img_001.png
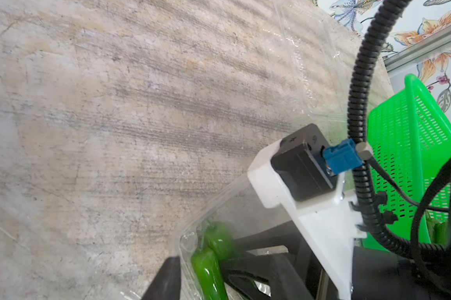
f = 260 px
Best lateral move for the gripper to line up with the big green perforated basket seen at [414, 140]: right.
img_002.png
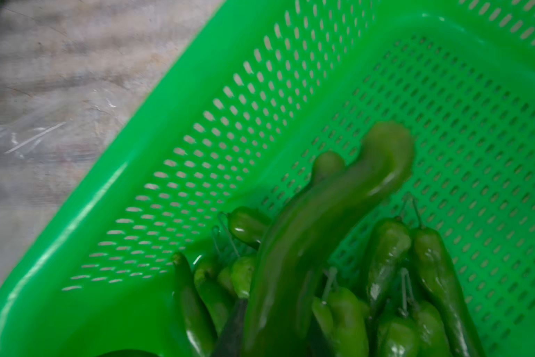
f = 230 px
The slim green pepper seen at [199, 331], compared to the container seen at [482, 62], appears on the left side in the image.
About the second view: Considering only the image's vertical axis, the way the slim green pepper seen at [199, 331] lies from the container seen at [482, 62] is down.
